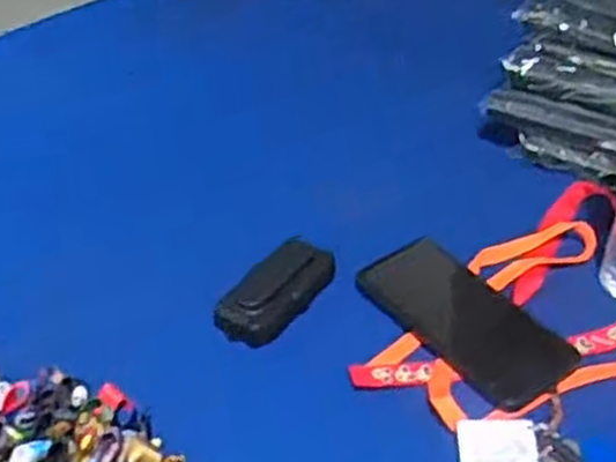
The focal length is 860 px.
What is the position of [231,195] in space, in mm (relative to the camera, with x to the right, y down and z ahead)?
(-78, -36, 879)

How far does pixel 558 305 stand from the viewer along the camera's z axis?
0.720 m

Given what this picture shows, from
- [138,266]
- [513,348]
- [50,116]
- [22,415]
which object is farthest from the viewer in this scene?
[50,116]

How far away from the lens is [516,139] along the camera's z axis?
84.1 centimetres

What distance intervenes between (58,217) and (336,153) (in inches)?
11.37

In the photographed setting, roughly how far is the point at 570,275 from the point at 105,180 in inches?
18.50

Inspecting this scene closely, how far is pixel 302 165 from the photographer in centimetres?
88.8

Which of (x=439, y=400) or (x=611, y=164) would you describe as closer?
(x=439, y=400)

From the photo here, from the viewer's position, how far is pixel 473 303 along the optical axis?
64.6cm

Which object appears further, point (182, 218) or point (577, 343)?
point (182, 218)

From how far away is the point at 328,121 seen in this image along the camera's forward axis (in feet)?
2.960

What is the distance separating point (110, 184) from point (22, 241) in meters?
0.106

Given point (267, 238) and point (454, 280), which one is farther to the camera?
point (267, 238)

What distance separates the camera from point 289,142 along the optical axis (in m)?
0.900

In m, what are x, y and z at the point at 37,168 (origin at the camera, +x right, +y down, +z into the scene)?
(-0.282, -0.066, 0.897)

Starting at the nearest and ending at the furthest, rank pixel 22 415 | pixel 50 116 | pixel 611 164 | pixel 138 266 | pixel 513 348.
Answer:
pixel 22 415, pixel 513 348, pixel 611 164, pixel 138 266, pixel 50 116

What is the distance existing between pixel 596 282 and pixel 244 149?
15.15 inches

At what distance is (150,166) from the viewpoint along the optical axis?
901mm

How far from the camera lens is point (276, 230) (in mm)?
865

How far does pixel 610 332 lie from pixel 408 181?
29.9 centimetres

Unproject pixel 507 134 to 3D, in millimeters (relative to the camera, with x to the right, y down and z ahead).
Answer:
(195, -94, 845)

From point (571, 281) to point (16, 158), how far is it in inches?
22.42

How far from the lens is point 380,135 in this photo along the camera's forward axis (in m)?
0.889
